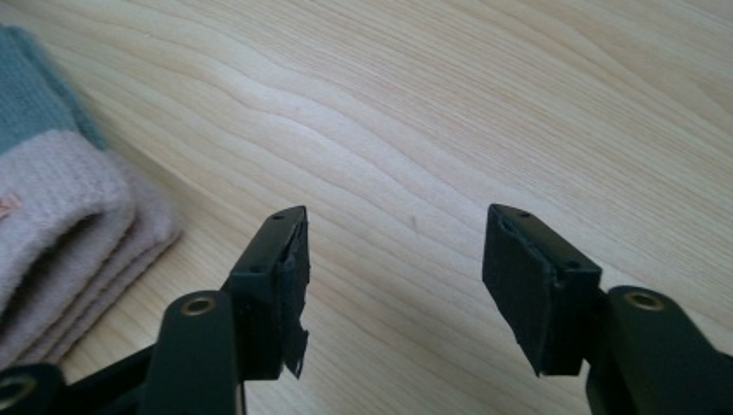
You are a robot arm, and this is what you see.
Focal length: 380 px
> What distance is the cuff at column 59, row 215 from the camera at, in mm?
119
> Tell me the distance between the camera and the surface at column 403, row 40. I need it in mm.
191
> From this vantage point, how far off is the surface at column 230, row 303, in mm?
67
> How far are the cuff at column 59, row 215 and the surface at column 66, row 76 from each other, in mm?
107
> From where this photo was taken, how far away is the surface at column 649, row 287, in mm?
148
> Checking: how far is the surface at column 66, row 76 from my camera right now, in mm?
185
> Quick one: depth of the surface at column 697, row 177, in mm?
163
